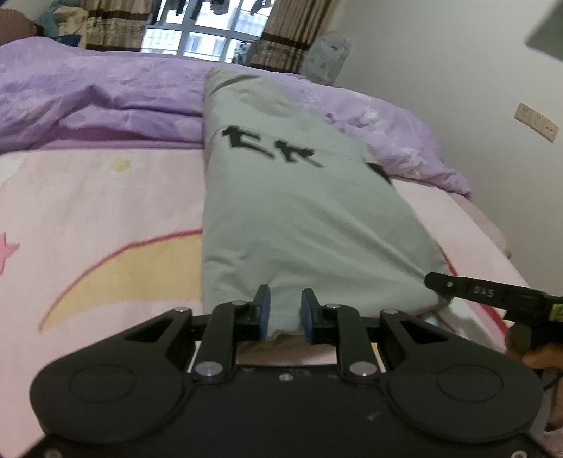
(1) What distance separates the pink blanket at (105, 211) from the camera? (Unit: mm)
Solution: 201 millimetres
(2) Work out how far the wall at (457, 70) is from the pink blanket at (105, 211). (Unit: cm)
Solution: 176.7 centimetres
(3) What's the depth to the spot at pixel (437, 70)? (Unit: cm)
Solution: 122.6 centimetres
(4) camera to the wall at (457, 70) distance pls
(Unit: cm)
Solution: 110.2 centimetres
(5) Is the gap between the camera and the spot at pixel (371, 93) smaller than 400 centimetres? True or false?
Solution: true
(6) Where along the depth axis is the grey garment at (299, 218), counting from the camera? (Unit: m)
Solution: 0.210 metres
